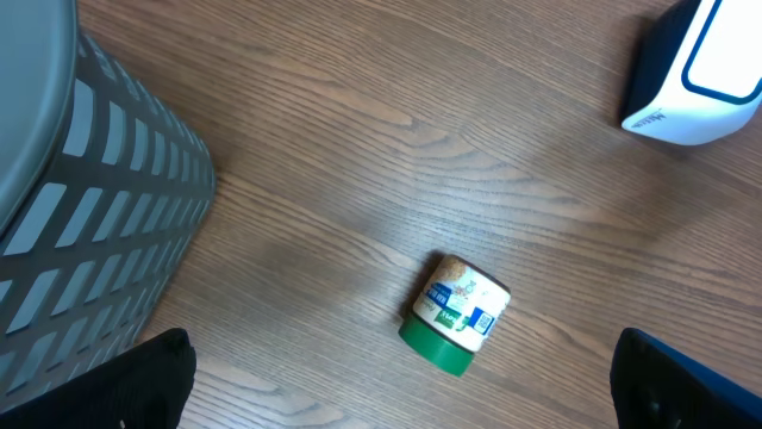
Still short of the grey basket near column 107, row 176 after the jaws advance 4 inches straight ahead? no
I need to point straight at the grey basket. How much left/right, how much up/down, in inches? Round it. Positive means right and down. [-4, -1]
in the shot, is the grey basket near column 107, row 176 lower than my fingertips no
